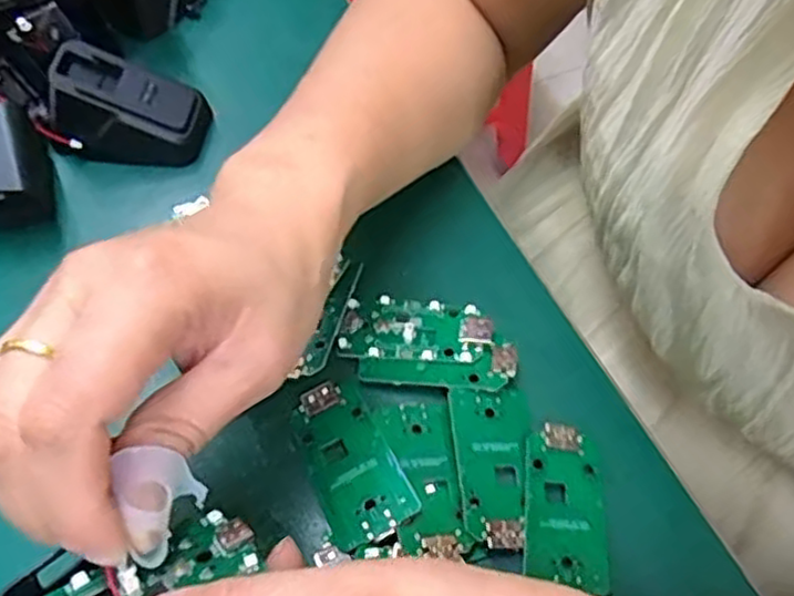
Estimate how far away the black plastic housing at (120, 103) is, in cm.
34.5
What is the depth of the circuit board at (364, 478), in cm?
27.9
